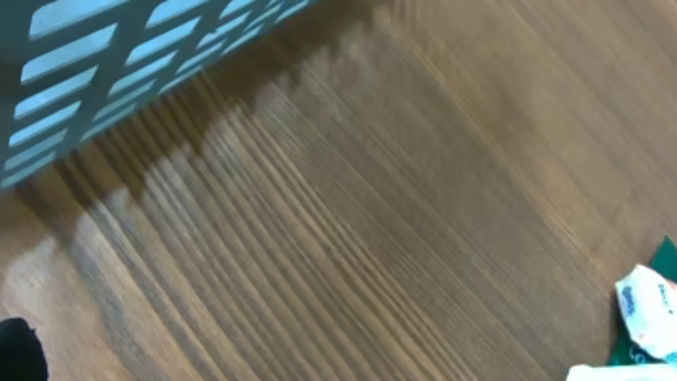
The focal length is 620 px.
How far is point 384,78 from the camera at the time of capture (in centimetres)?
37.9

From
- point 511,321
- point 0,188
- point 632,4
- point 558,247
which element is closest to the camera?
point 0,188

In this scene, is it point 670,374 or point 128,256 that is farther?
point 670,374

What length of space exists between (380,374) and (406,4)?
24.1cm

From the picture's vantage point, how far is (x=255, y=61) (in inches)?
13.35

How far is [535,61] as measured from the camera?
0.455m

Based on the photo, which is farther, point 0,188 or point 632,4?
point 632,4

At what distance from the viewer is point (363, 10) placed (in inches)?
15.39

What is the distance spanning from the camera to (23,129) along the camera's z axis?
0.634 feet

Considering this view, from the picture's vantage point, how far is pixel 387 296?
32.5cm

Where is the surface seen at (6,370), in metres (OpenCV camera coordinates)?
(-0.044, 0.024, 0.089)

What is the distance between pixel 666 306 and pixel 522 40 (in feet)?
0.712

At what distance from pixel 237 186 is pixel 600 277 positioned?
249mm

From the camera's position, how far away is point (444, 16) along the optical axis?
425 mm

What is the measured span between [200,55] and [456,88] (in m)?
0.194

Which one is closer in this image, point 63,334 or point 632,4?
point 63,334

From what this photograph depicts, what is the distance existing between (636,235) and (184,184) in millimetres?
322

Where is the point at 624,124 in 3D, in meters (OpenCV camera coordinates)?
(0.233, -0.053, 0.479)

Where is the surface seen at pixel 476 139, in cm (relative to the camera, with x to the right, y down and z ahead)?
(9.1, -3.4, 39.6)

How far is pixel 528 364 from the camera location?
13.80 inches

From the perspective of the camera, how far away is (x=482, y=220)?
0.374 m

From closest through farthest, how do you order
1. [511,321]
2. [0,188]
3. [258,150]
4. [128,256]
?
[0,188]
[128,256]
[258,150]
[511,321]

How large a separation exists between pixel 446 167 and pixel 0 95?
10.51 inches
